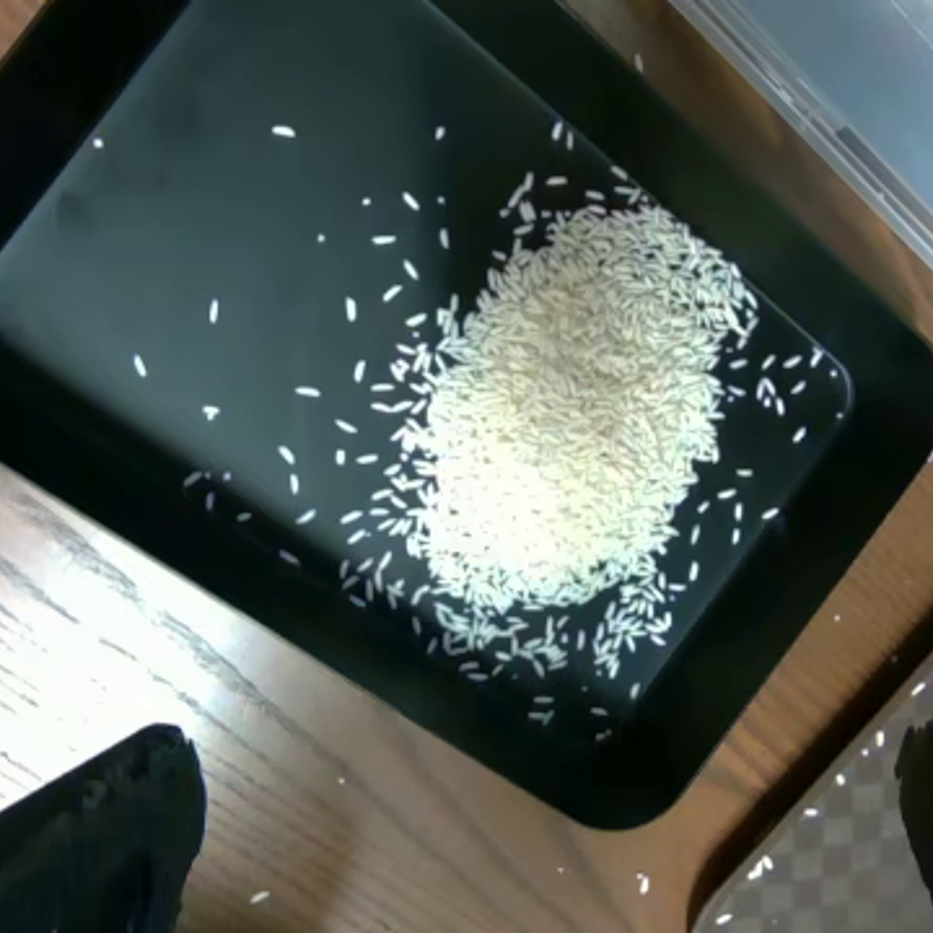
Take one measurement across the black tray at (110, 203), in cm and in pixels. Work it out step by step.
Real size: about 27.5 cm
Edge pixels: (6, 63), (834, 581)
Size in the image = sqrt((834 - 6)^2 + (581 - 63)^2) = 977 px
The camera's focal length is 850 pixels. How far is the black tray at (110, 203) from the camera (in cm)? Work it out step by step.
Depth = focal length * real size / size in the image = 850 * 27.5 / 977 = 23.9 cm
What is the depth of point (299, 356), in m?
0.263
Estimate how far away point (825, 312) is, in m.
0.285
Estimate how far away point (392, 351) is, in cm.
26.8
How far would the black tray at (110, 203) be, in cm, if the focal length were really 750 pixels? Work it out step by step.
Depth = focal length * real size / size in the image = 750 * 27.5 / 977 = 21.1 cm
